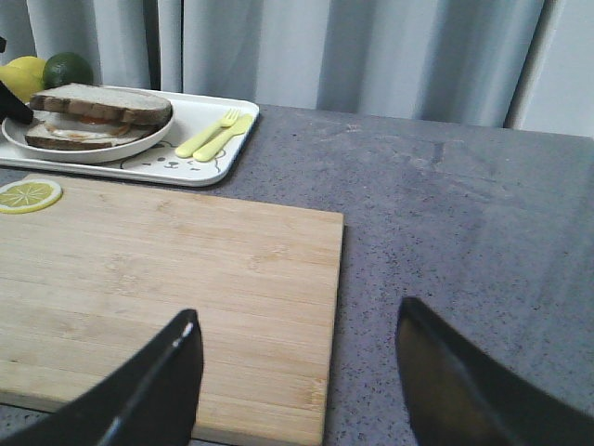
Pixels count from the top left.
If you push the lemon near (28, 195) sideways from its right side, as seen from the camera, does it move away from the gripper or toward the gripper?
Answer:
Away from the gripper
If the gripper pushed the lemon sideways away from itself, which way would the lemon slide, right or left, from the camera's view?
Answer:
Left
